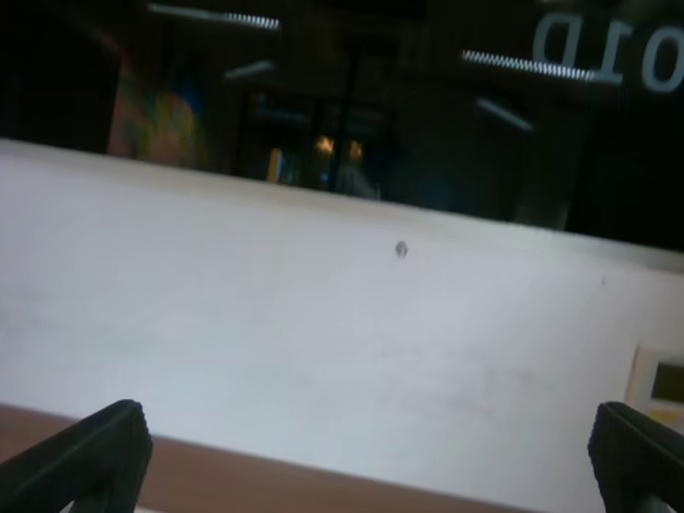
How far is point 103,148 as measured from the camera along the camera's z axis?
0.755 m

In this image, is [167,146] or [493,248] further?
[167,146]

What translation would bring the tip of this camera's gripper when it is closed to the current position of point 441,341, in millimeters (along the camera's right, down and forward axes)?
(136, 86, 556)

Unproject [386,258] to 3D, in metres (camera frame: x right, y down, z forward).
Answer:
(0.064, 0.003, 0.654)

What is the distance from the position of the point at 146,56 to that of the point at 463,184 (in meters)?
0.548

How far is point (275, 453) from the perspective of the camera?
26.72 inches

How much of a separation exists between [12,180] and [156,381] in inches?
14.25

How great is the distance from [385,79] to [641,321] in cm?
52.3

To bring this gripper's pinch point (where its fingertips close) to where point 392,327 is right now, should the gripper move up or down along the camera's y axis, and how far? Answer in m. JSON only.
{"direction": "down", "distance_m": 0.066}

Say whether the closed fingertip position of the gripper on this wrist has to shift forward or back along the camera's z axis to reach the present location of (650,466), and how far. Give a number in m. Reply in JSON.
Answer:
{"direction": "back", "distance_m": 0.022}

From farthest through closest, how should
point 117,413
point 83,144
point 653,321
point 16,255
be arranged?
point 83,144, point 16,255, point 653,321, point 117,413

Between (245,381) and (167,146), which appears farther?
(167,146)

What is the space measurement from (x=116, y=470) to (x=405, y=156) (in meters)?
0.683

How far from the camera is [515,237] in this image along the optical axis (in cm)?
64.0

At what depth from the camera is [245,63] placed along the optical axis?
0.743m

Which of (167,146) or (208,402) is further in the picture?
(167,146)

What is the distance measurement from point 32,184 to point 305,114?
0.414 m

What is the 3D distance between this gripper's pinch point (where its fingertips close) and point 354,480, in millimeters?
617

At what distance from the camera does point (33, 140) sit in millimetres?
761

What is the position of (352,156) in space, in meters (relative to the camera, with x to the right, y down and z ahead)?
(0.018, -0.158, 0.730)

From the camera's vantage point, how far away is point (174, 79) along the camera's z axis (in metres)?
0.750

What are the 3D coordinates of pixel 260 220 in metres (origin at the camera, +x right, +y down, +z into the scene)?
(-0.116, -0.052, 0.668)

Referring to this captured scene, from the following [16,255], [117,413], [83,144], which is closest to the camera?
[117,413]

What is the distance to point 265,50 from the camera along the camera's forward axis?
2.430ft

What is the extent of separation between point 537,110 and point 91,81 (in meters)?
0.713

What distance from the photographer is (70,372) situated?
0.701m

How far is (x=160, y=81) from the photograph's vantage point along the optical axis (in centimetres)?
75.2
